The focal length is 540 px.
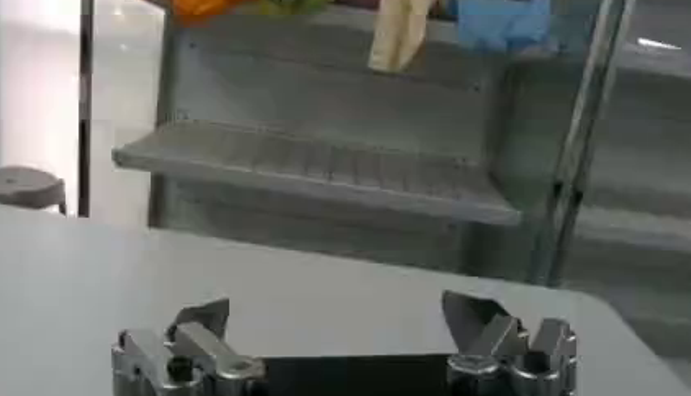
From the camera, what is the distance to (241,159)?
1238mm

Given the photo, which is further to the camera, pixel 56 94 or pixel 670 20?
pixel 56 94

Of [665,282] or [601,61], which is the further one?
[665,282]

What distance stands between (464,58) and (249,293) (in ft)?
3.639

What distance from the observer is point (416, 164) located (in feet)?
4.751

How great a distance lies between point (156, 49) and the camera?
1467 millimetres

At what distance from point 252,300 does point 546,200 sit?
0.776m

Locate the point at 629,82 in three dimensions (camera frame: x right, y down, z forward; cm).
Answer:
(73.0, -29.7, 141.0)

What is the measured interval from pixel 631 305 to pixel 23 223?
1.523 m

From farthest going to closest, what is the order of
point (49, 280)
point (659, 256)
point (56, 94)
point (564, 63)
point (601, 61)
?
point (56, 94), point (659, 256), point (564, 63), point (601, 61), point (49, 280)

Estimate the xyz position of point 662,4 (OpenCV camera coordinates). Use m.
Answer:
(0.725, -0.444, 1.253)

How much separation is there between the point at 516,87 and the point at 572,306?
36.02 inches

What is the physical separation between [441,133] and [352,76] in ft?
0.949

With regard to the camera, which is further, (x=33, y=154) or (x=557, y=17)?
(x=33, y=154)

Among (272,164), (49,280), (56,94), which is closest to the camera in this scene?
(49,280)

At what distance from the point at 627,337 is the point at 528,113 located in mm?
821

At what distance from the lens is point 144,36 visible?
145.8cm

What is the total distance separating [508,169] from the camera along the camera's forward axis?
138.8 cm

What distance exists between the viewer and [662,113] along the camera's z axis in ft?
4.730

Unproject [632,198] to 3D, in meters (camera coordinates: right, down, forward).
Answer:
(0.745, 0.002, 1.425)

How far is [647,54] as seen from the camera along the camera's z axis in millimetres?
1062

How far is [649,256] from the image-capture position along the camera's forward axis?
1.508 m

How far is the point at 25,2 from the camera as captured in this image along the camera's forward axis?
5.415 feet
